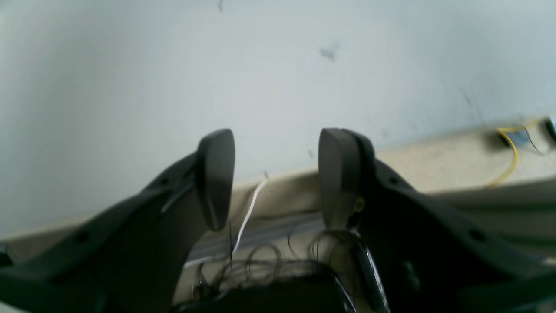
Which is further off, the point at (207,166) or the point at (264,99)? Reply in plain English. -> My answer is the point at (264,99).
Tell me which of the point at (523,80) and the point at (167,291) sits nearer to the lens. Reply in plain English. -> I'd say the point at (167,291).
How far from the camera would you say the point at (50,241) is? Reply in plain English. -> Around 18.7 cm.
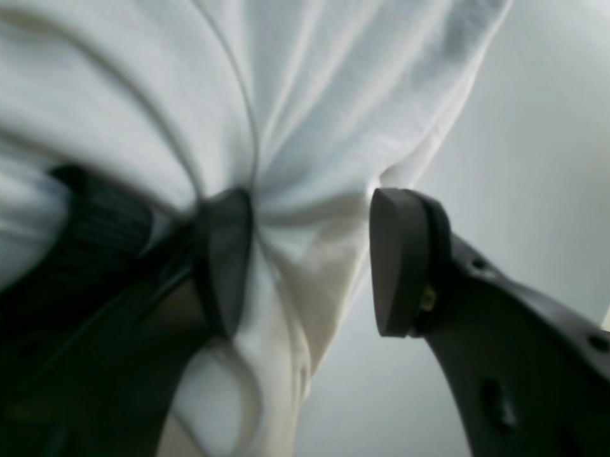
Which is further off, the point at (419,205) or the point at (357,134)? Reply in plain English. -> My answer is the point at (357,134).
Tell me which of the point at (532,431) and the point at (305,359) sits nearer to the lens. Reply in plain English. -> I'd say the point at (532,431).
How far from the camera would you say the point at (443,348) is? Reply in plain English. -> Around 8.6 cm.
